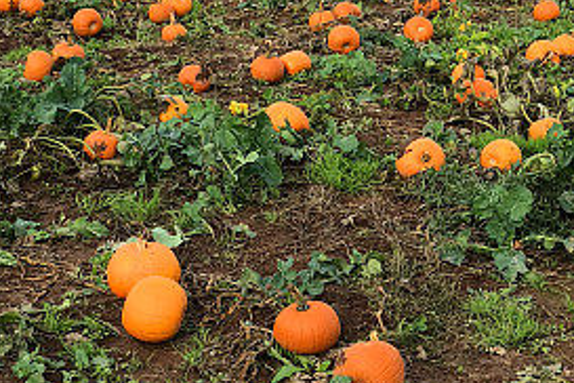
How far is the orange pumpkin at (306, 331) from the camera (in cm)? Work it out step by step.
Edges: (272, 328), (341, 328)
Actual size ≈ 35.0 cm
Apparent size = 341 - 272 = 69 px
Focal length ≈ 1000 px
Distance from the camera = focal length × actual size / apparent size = 1000 × 35.0 / 69 = 507.2 cm
